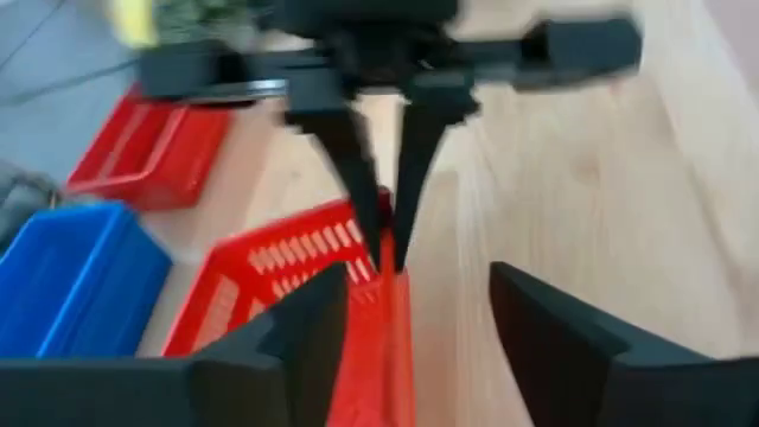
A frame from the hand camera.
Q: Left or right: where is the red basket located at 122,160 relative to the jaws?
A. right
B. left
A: B.
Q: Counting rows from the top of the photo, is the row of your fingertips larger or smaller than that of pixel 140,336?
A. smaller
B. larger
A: A.
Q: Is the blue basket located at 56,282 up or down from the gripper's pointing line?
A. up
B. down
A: B.
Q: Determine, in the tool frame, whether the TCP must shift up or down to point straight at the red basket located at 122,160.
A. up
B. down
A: B.
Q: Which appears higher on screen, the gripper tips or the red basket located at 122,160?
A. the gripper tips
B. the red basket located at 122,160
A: B.
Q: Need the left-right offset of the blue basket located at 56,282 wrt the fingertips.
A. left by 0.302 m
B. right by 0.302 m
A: A.
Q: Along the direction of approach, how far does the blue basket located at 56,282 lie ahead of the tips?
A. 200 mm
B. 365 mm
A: A.
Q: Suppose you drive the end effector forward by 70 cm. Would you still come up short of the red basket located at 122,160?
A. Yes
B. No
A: B.
